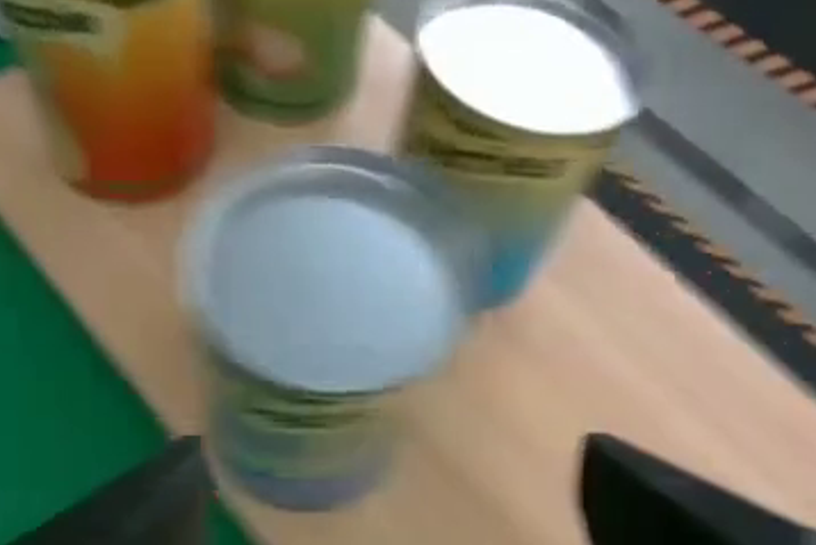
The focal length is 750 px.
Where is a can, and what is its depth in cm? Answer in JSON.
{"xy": [525, 101], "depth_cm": 20.1}
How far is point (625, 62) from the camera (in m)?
0.212
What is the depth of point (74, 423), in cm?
28.6
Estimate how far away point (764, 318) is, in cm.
136.0
